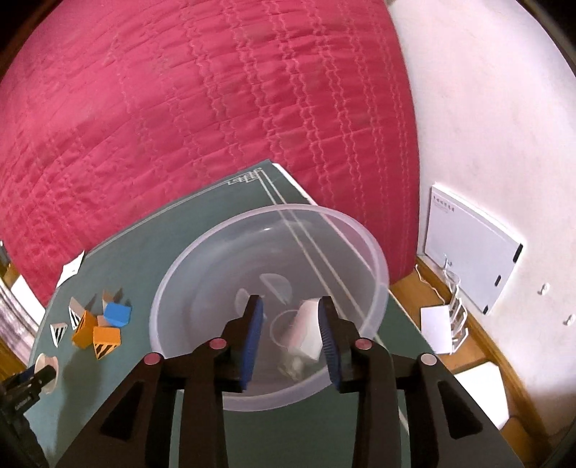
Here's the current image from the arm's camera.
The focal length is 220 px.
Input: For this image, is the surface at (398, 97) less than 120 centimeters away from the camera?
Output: Yes.
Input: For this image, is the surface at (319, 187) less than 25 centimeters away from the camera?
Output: No.
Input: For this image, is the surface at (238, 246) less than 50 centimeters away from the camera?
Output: Yes.
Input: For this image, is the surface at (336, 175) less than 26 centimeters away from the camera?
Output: No.
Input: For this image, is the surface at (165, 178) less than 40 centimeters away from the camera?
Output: No.
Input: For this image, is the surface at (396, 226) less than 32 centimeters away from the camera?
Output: No.
